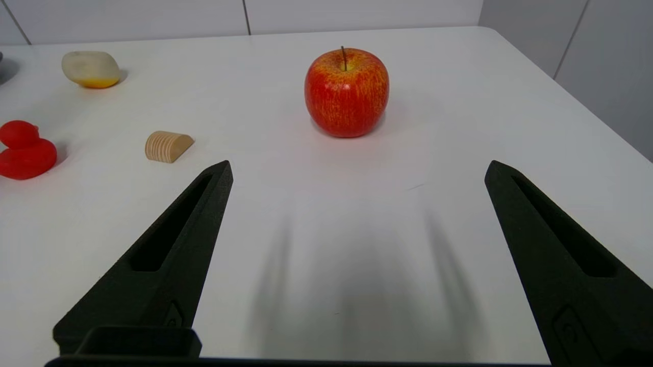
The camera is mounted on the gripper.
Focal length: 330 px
Q: What's the camera depth reading for the duck seen at (25, 150)?
[A] 41.7 centimetres [B] 29.1 centimetres
A: [B] 29.1 centimetres
Q: Checking: how far is the duck seen at (25, 150) from the spot at (152, 97)?
[A] 15.4 centimetres [B] 29.7 centimetres [C] 8.0 centimetres
A: [A] 15.4 centimetres
Q: How far off is the spot at (152, 97) from whoever took this picture?
[A] 21.3 centimetres [B] 41.4 centimetres
A: [B] 41.4 centimetres
Q: Who's closer to the camera, the spot at (460, 56) or the spot at (370, 313)?
[A] the spot at (370, 313) [B] the spot at (460, 56)
A: [A] the spot at (370, 313)
